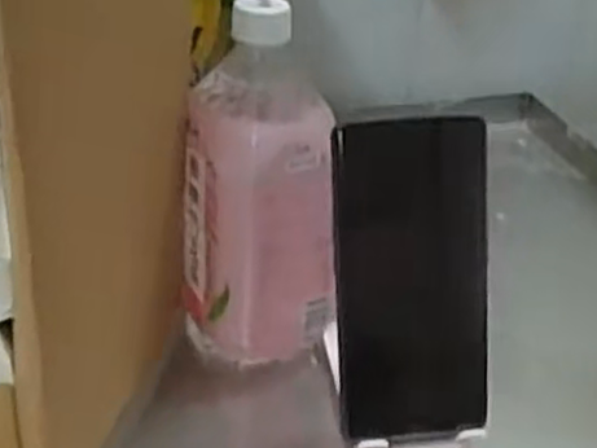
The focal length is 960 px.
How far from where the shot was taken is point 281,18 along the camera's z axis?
50.1 centimetres

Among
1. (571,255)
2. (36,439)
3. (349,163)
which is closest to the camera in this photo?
(36,439)

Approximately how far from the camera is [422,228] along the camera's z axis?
47.7 centimetres

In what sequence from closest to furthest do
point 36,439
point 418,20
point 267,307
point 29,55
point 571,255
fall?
point 29,55 < point 36,439 < point 267,307 < point 571,255 < point 418,20

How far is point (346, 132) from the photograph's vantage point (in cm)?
46.0

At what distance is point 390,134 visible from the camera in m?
0.463

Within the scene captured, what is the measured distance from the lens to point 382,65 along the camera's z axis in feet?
2.642

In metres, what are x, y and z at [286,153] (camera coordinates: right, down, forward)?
(-0.006, -0.036, 0.498)

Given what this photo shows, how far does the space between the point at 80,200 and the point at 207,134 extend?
0.123 meters

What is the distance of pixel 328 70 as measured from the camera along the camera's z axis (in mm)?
795

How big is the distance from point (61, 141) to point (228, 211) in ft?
0.500

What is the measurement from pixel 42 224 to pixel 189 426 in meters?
0.257

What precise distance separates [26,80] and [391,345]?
0.757 ft

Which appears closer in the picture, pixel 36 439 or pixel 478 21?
pixel 36 439

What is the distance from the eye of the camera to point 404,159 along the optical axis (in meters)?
0.466

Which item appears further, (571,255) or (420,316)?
(571,255)

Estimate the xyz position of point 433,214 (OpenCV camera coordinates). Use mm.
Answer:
(66, -5, 474)

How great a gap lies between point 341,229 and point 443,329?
73 millimetres

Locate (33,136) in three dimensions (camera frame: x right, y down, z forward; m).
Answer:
(-0.095, -0.031, 0.345)

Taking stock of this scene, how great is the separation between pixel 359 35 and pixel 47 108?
1.562ft

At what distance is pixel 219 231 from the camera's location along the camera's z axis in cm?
51.5

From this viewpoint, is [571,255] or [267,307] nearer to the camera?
[267,307]

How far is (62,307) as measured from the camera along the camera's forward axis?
39.9 cm
